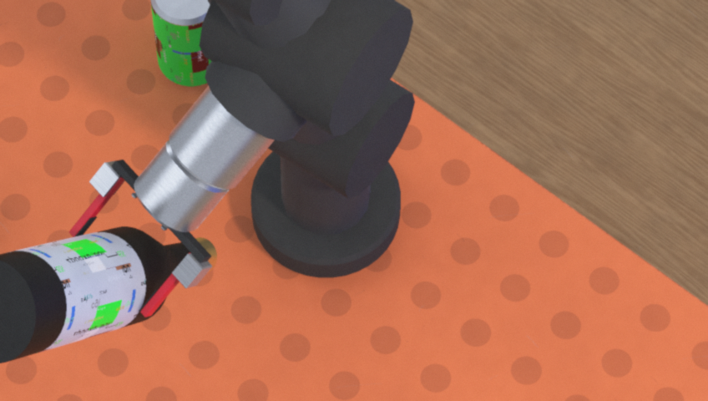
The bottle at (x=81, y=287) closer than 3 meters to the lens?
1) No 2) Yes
2
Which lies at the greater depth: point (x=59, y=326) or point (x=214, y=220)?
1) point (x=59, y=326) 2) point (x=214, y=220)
2
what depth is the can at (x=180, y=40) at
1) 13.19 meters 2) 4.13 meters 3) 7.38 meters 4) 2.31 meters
4
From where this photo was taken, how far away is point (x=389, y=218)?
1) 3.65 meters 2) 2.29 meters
2
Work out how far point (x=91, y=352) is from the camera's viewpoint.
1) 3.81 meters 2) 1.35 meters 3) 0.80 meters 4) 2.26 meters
4
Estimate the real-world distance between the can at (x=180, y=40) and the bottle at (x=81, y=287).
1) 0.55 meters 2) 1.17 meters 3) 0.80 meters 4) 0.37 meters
1
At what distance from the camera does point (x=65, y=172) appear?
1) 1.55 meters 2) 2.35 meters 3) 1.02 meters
2
